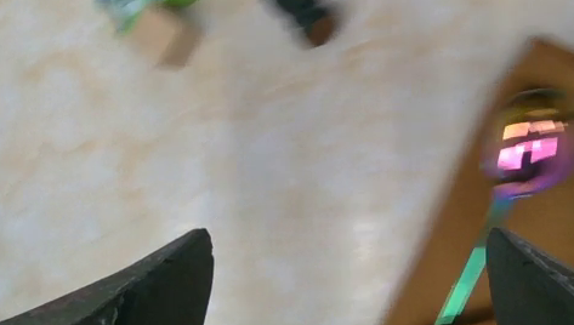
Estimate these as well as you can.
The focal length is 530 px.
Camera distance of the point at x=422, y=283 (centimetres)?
26.4 centimetres.
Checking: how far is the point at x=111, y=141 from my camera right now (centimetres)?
33.7 centimetres.
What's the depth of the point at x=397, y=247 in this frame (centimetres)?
27.7 centimetres.
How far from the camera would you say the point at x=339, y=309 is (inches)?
11.5 inches.
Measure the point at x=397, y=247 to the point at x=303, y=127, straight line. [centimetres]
8.3 centimetres.
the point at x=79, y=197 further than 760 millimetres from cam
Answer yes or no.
No.
